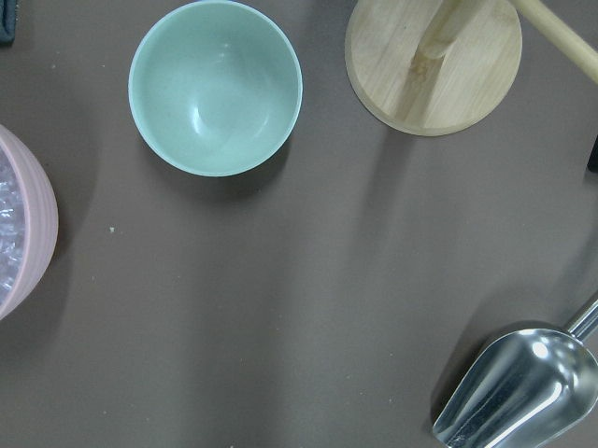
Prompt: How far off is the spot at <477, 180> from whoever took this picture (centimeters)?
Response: 38.2 centimeters

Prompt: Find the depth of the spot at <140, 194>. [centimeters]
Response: 39.4 centimeters

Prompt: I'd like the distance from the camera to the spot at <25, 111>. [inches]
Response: 15.5 inches

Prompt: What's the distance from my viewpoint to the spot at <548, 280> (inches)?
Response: 15.1 inches

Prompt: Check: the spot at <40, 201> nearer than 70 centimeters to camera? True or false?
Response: true

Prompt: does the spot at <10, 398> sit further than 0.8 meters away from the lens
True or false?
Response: false

